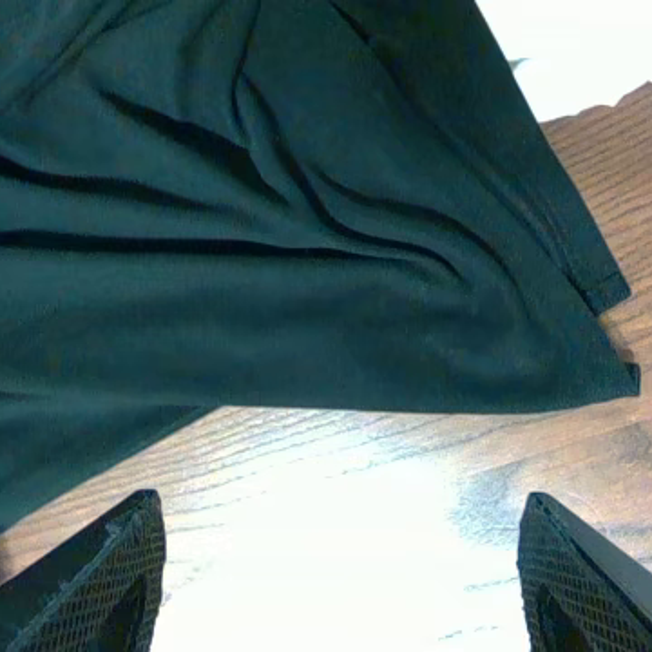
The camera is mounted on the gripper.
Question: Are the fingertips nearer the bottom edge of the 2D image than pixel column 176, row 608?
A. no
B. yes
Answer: A

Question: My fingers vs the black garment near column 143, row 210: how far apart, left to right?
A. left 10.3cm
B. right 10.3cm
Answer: A

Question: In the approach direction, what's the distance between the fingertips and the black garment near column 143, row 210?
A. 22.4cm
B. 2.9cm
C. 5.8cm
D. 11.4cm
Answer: A

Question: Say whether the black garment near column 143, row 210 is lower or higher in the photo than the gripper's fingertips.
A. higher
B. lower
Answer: A

